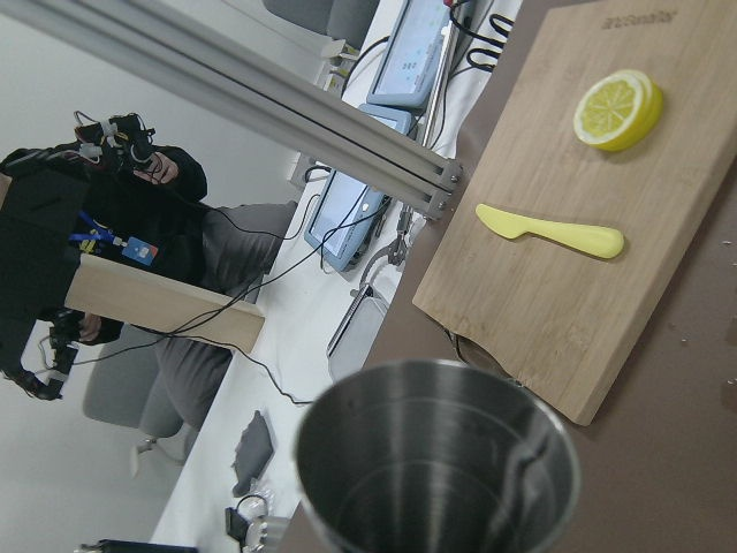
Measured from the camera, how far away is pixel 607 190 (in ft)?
1.351

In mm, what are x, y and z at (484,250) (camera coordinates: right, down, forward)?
(109, -27, 505)

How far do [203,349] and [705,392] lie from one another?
1280mm

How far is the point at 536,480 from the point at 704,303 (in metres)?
0.233

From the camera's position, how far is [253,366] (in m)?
1.183

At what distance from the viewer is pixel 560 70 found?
0.497 metres

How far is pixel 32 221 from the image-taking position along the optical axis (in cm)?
96.1

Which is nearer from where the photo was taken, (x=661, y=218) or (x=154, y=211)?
(x=661, y=218)

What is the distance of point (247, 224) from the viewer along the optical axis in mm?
1377

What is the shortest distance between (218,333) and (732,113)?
103.0cm

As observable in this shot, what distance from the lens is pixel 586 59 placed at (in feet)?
1.553

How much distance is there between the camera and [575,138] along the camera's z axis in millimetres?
455

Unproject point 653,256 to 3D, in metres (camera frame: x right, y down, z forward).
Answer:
(0.194, -0.016, 0.364)

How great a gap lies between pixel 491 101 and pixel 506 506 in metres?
0.492

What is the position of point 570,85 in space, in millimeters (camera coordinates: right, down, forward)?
(181, -174, 480)

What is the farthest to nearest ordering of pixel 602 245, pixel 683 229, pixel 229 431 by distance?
pixel 229 431
pixel 602 245
pixel 683 229

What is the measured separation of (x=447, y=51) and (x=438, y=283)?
45.0 centimetres

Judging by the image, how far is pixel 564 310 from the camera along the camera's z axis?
409 mm

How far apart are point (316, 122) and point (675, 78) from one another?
0.300 m

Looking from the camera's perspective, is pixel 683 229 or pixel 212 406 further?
pixel 212 406

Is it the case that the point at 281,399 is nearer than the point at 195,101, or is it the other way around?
the point at 195,101

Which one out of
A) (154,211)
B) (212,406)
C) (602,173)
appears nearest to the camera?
(602,173)

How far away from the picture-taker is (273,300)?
1212 mm
